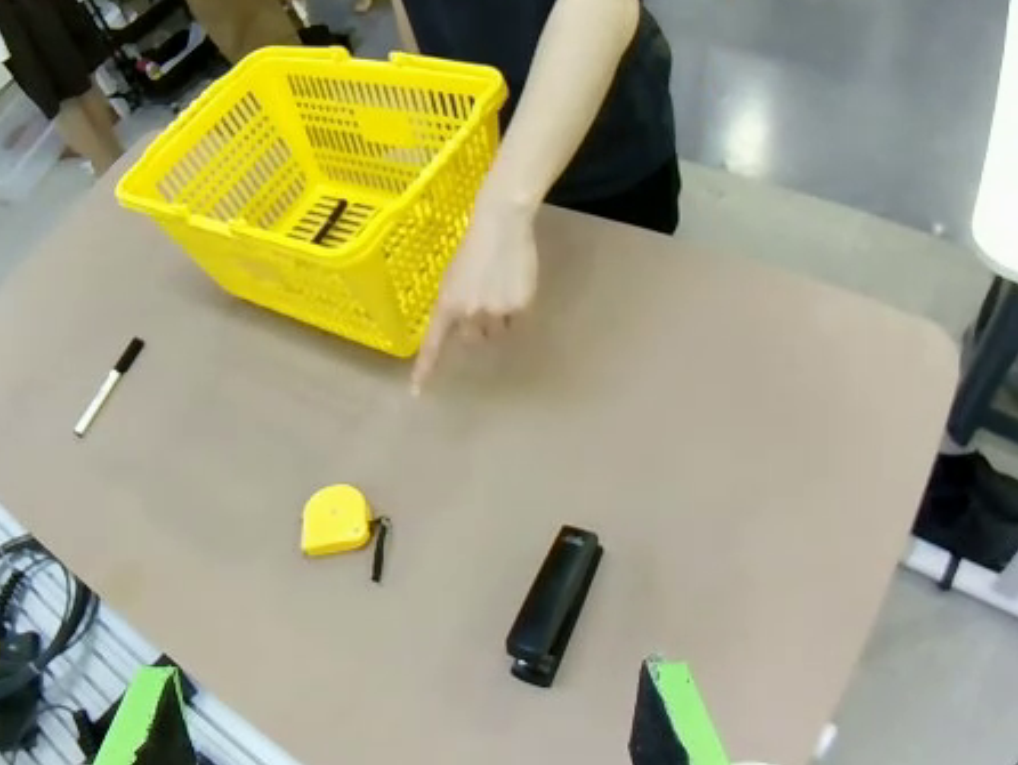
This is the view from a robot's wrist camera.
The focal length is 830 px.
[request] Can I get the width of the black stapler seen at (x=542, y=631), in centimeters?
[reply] 4.0
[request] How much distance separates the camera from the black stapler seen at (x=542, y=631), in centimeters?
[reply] 56.8
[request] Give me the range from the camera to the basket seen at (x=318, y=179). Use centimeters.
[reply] 97.3
